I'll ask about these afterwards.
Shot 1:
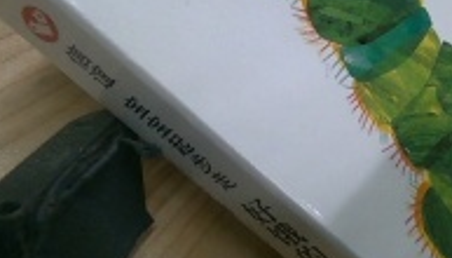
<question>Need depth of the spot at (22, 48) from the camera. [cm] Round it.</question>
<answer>11 cm</answer>
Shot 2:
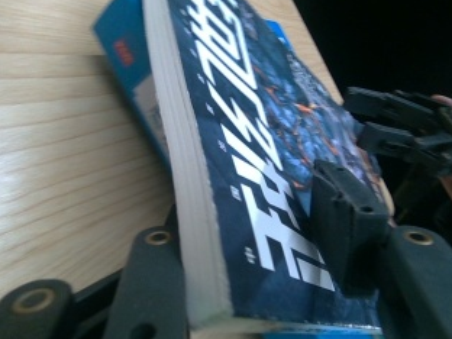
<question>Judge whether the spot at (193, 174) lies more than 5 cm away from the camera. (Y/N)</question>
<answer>Y</answer>
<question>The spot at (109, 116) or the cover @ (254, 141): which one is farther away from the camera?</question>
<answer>the spot at (109, 116)</answer>
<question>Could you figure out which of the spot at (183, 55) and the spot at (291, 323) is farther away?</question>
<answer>the spot at (183, 55)</answer>
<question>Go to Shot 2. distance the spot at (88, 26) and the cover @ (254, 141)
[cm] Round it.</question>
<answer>11 cm</answer>
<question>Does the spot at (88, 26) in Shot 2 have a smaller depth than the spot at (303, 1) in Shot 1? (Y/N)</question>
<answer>N</answer>
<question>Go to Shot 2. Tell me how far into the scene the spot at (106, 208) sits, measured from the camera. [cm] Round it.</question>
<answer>13 cm</answer>
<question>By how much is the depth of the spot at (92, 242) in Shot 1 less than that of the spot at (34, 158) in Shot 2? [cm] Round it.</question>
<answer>4 cm</answer>
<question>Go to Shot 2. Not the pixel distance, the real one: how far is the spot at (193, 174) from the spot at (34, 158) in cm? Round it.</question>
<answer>7 cm</answer>
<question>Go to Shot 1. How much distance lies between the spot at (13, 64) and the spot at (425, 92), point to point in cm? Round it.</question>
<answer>9 cm</answer>
